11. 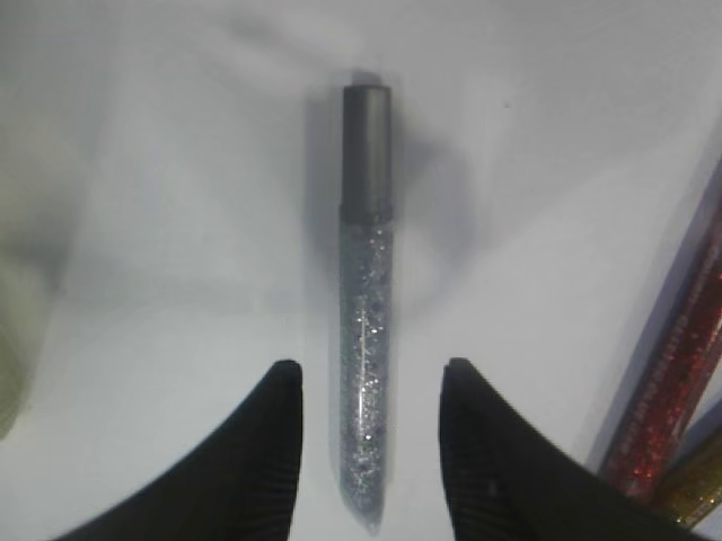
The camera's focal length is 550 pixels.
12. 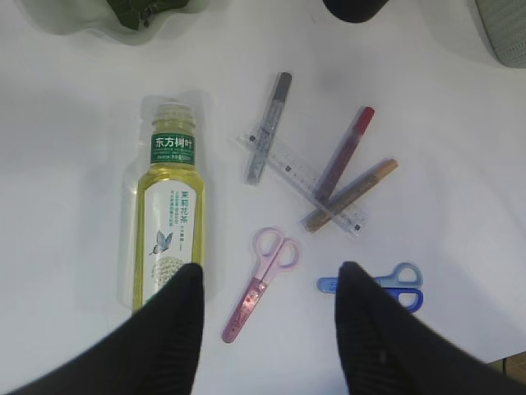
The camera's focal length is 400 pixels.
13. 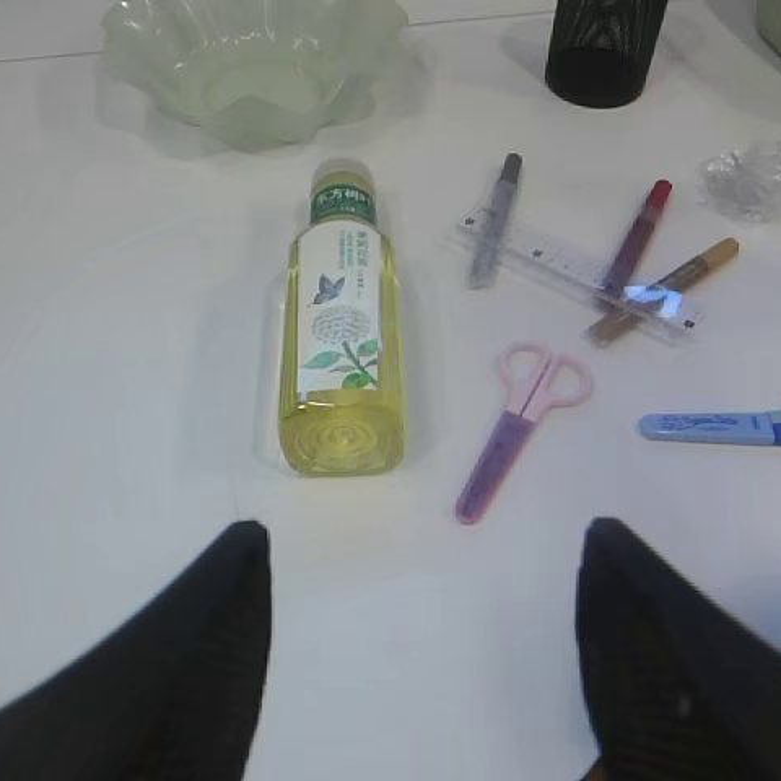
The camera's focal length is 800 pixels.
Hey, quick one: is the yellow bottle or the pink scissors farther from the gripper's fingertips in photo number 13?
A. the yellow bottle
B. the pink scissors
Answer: B
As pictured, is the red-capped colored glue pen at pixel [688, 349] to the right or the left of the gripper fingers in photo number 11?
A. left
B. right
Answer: B
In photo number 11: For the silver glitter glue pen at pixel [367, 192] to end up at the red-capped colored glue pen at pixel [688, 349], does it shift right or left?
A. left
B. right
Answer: B
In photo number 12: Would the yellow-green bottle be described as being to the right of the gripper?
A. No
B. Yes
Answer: A
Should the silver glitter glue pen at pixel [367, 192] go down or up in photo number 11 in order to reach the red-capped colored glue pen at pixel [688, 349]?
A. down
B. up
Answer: A
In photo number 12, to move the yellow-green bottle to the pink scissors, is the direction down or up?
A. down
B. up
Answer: A
